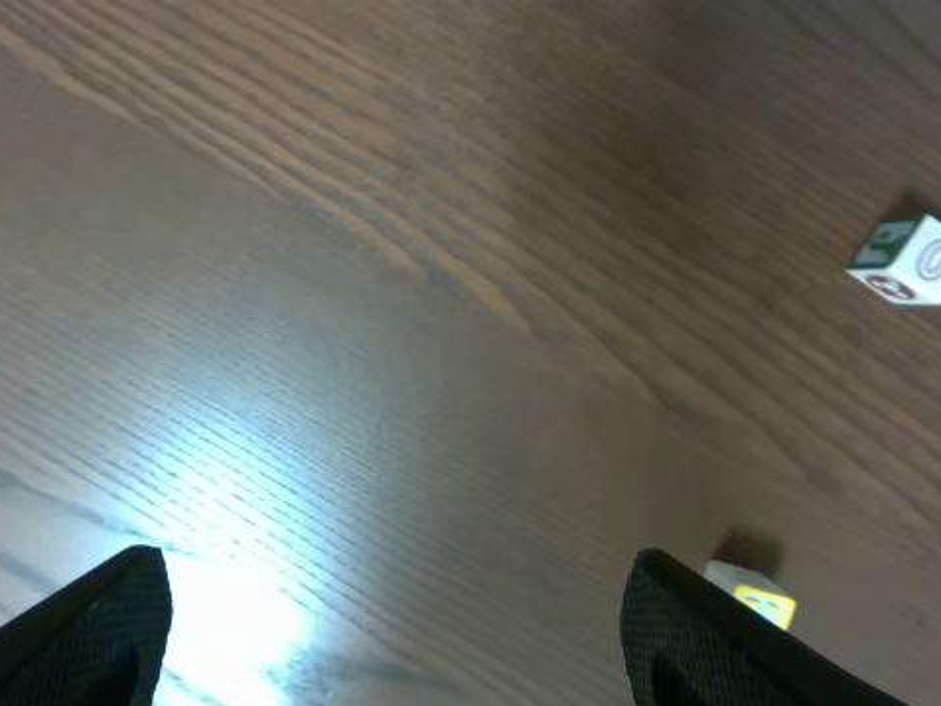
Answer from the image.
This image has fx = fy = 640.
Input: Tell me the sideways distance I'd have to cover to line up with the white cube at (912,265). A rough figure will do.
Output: I'd say 24 cm right.
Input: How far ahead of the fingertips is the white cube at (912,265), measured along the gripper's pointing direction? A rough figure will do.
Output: 21 cm or so.
